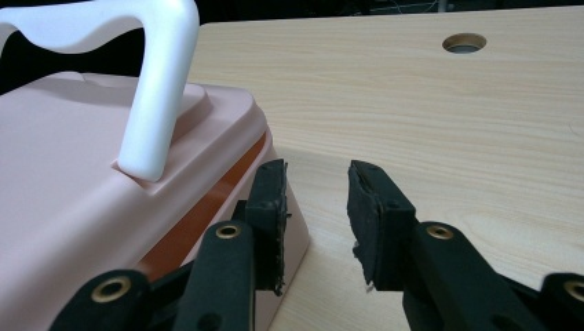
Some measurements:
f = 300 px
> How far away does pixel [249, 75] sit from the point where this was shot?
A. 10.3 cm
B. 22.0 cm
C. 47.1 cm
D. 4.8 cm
C.
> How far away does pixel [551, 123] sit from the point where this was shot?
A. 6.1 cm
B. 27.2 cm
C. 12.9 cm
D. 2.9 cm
B.
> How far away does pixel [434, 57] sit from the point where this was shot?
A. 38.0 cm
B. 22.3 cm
A.
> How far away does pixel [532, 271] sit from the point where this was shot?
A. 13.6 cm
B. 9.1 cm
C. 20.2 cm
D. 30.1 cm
C.
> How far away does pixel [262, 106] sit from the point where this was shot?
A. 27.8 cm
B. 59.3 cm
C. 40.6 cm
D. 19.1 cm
C.
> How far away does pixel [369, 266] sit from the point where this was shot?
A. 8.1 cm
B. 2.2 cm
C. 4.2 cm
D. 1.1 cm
A.
